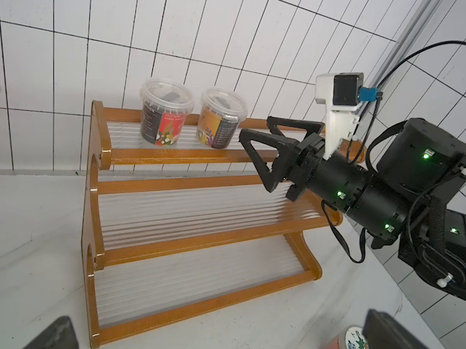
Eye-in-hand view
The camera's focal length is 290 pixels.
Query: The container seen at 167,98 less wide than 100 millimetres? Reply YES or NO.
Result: YES
